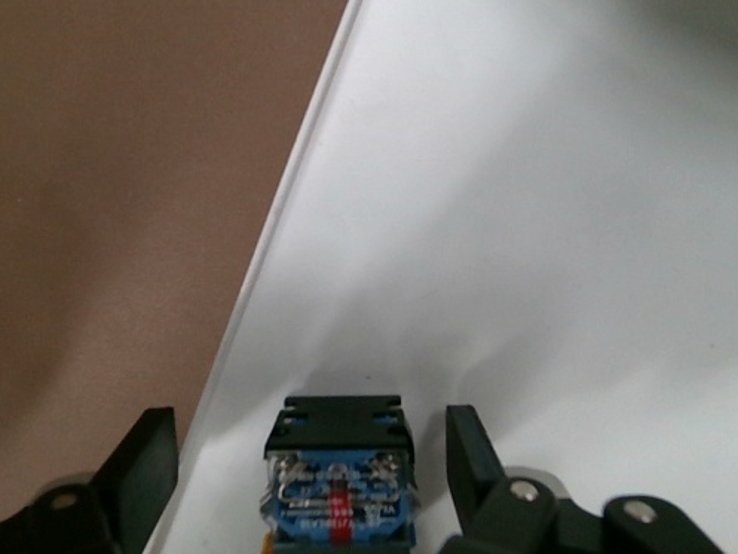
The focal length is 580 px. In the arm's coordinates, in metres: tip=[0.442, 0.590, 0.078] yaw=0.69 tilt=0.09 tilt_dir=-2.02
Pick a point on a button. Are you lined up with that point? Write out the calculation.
Button: pixel (340, 516)
Where the gripper would land: (310, 425)
Gap right in the picture ~ 0.010 m
Gap up in the picture ~ -0.012 m
Picture right, in the arm's axes = (cos(yaw), sin(yaw)) = (cos(0.69), sin(0.69)) = (0.771, 0.637)
Picture up, in the arm's axes = (-sin(yaw), cos(yaw)) = (-0.637, 0.771)
Move = gap right * picture right + gap up * picture up = 0.010 * (0.771, 0.637) + (-0.012) * (-0.637, 0.771) = (0.015, -0.003) m
Goal = tip + move = (0.442, 0.590) + (0.015, -0.003) = (0.457, 0.587) m
Distance to move = sqrt(0.015**2 + (-0.003)**2) = 0.015 m
Lined up (within 0.02 m)? 0.015 < 0.02, so yes
